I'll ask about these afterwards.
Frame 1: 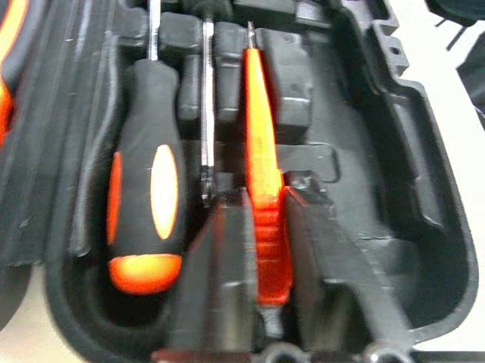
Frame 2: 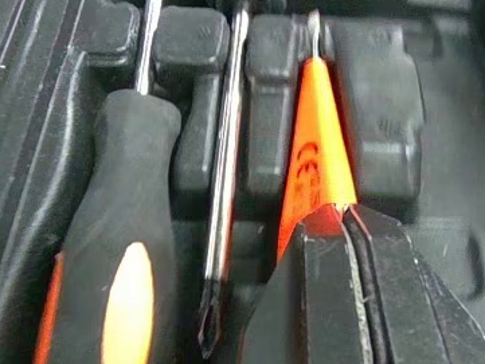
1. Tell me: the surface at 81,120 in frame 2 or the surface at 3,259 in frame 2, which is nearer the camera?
The surface at 3,259 in frame 2 is nearer.
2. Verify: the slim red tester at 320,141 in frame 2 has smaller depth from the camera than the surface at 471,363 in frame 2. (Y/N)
N
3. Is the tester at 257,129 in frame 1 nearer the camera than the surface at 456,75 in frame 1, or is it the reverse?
Looks like the tester at 257,129 in frame 1.
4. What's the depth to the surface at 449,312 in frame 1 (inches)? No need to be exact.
I'd say 4 in.
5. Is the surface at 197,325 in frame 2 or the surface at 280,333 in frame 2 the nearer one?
The closer one is the surface at 280,333 in frame 2.
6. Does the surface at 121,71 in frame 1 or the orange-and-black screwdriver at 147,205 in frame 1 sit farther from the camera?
I'd go with the surface at 121,71 in frame 1.
